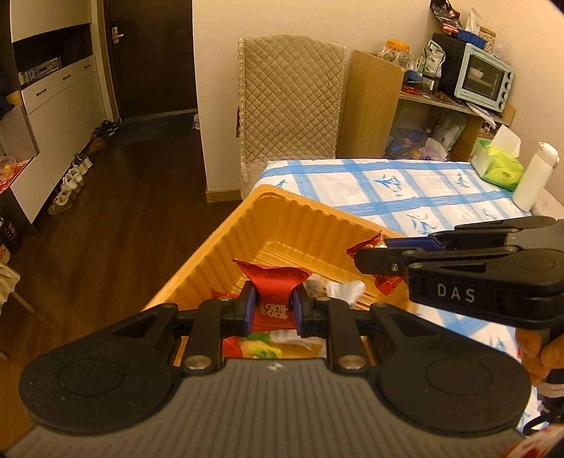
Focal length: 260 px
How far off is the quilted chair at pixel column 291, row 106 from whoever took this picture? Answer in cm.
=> 99.1
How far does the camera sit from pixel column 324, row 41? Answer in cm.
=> 84.9
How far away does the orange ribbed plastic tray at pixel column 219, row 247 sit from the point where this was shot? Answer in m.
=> 0.261
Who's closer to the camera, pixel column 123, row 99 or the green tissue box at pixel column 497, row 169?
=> green tissue box at pixel column 497, row 169
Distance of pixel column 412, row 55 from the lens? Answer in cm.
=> 102.8
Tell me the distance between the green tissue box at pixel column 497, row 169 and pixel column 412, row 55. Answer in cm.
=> 92.7
